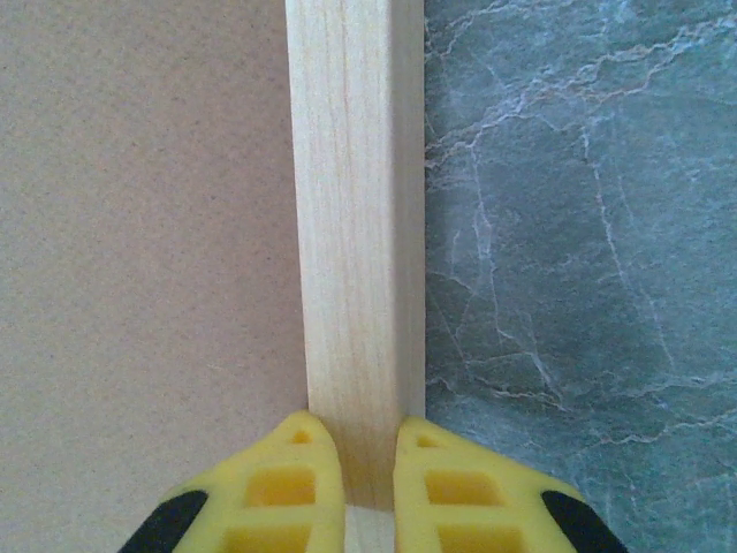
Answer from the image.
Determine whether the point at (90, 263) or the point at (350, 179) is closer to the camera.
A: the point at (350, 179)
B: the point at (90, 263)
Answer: A
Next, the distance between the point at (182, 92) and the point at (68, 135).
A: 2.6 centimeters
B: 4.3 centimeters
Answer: B
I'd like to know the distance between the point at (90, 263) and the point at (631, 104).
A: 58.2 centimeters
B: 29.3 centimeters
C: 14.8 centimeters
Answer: C
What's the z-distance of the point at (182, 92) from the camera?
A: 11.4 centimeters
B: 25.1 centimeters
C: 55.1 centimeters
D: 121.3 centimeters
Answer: A
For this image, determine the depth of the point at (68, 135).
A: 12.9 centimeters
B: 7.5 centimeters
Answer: A
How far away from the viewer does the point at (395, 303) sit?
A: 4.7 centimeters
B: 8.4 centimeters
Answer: B
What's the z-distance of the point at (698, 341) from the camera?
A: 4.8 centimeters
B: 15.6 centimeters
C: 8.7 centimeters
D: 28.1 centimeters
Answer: C
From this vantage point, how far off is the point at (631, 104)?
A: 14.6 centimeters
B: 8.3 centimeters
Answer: B
